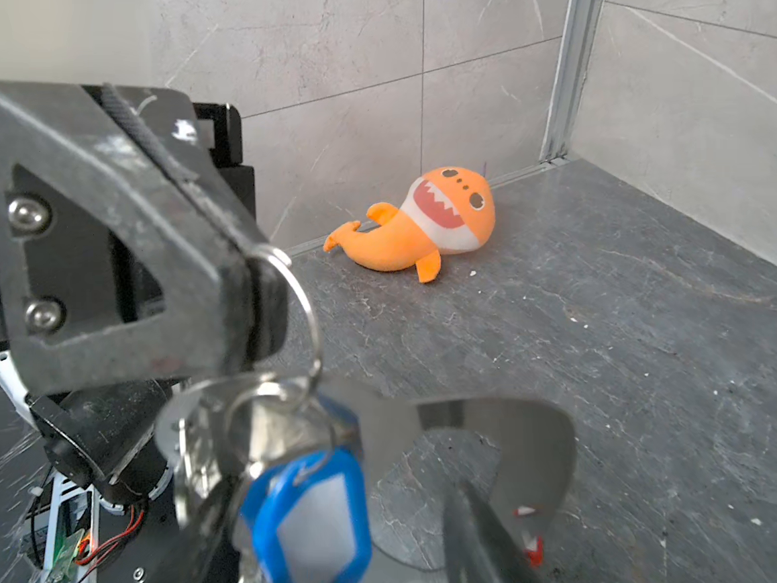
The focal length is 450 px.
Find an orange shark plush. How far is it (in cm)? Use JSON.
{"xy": [441, 221], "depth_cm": 57.9}
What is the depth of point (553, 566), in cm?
34.7
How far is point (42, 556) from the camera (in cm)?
38.6
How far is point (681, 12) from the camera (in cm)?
61.2
